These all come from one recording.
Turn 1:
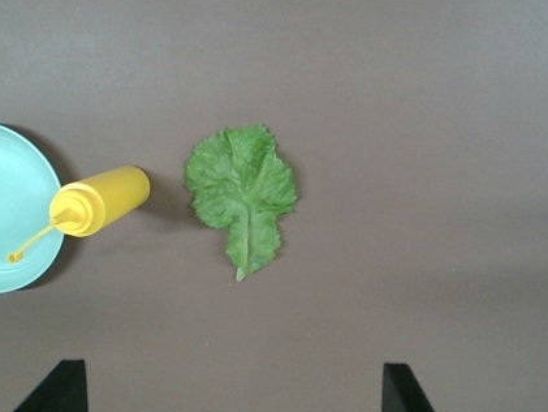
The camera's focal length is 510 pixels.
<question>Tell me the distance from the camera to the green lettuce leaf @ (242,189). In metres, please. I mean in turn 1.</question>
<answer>0.545 metres.</answer>
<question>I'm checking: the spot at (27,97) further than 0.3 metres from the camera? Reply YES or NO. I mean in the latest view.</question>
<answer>YES.</answer>
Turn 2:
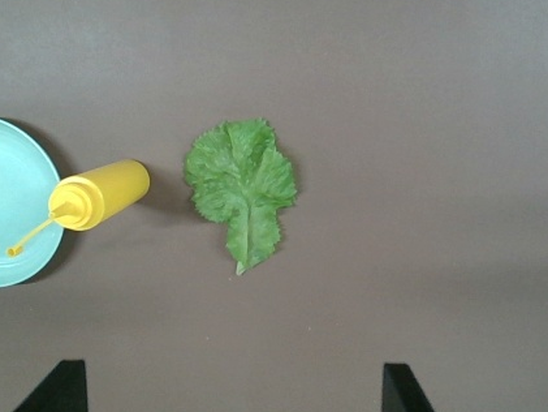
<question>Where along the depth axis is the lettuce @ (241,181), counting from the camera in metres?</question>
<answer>0.543 metres.</answer>
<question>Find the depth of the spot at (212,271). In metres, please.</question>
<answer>0.582 metres.</answer>
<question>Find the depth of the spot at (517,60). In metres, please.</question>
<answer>0.508 metres.</answer>
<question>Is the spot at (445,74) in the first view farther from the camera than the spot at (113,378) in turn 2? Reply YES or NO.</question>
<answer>NO.</answer>
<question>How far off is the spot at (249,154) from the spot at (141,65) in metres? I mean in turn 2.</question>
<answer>0.152 metres.</answer>
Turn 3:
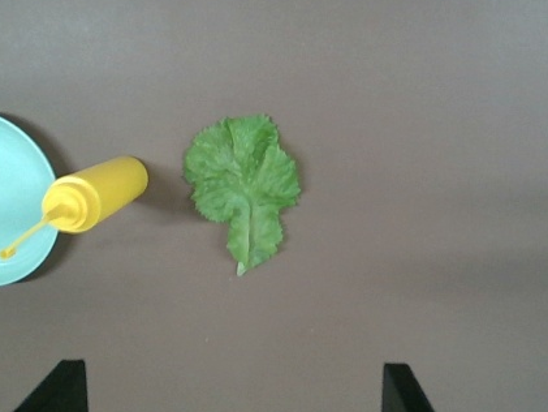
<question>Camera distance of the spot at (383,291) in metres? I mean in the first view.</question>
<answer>0.569 metres.</answer>
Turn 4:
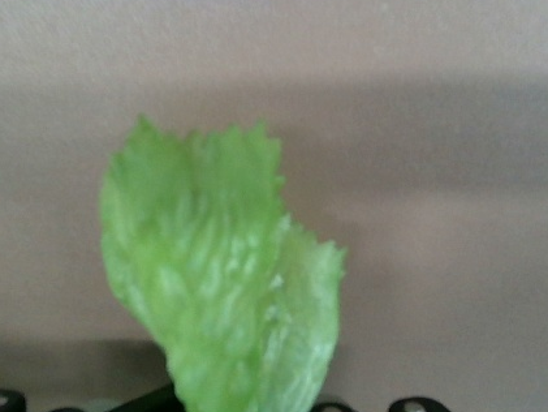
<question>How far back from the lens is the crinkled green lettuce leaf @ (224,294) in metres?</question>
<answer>0.108 metres.</answer>
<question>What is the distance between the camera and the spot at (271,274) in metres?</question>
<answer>0.113 metres.</answer>
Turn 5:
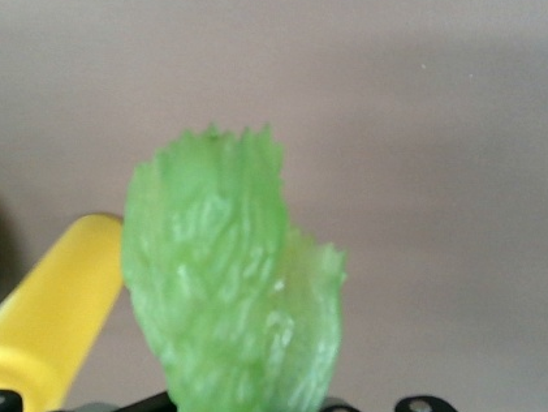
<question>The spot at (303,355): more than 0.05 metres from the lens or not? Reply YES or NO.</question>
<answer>YES.</answer>
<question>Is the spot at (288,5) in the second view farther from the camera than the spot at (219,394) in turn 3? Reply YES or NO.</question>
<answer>NO.</answer>
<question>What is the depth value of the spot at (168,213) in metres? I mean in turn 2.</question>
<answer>0.571 metres.</answer>
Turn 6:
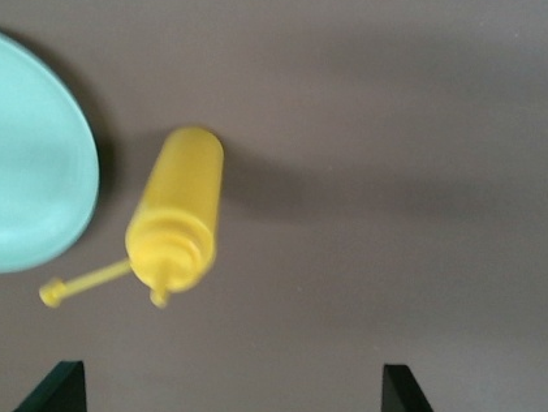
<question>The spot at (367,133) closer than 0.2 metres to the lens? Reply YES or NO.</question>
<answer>NO.</answer>
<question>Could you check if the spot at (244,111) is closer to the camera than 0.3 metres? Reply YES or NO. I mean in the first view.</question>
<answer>NO.</answer>
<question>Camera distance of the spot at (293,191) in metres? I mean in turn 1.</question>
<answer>0.543 metres.</answer>
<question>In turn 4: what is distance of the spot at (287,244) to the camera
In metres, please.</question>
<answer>0.120 metres.</answer>
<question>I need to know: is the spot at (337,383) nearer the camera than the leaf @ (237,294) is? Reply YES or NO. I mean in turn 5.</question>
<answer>NO.</answer>
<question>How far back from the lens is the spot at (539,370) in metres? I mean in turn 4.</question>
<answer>0.155 metres.</answer>
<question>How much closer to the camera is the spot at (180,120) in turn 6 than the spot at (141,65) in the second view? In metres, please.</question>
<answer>0.156 metres.</answer>
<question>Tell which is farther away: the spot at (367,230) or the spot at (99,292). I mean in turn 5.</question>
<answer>The spot at (367,230).</answer>
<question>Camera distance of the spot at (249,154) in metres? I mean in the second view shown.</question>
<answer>0.535 metres.</answer>
